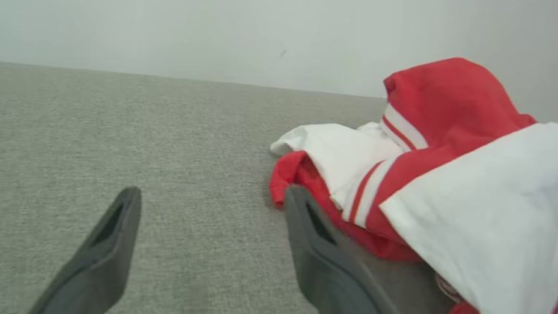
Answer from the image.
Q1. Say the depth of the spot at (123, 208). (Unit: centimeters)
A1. About 8.8 cm from the camera.

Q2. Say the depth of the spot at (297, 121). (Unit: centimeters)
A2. About 34.1 cm from the camera.

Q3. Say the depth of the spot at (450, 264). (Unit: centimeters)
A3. About 17.1 cm from the camera.

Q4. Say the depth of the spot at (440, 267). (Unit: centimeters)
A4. About 17.2 cm from the camera.

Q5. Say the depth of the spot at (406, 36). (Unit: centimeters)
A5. About 67.8 cm from the camera.

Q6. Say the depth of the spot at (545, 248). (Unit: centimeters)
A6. About 18.5 cm from the camera.

